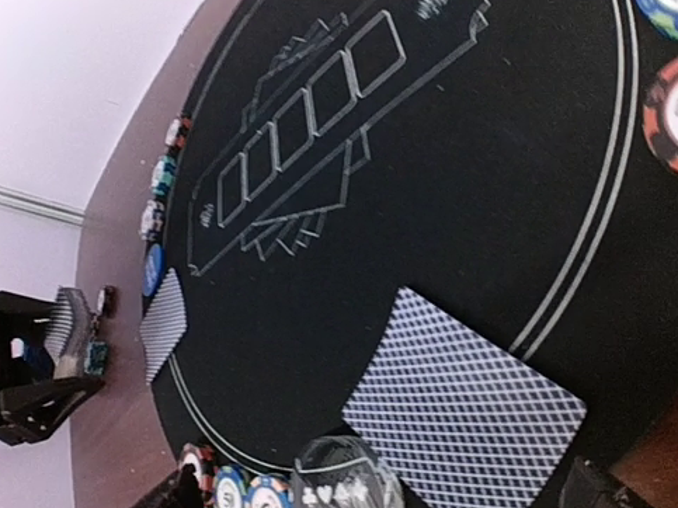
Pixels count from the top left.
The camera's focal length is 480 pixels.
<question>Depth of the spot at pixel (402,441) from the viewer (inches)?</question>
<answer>around 6.5 inches</answer>
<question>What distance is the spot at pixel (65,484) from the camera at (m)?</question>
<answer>around 0.615 meters</answer>
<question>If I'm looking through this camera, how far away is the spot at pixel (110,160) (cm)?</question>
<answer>around 75.3 centimeters</answer>
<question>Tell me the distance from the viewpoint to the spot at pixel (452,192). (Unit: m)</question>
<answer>around 0.177 meters</answer>
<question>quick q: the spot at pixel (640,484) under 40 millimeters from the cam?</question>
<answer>no</answer>
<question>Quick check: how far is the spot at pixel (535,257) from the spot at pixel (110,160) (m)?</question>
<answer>around 0.780 meters</answer>
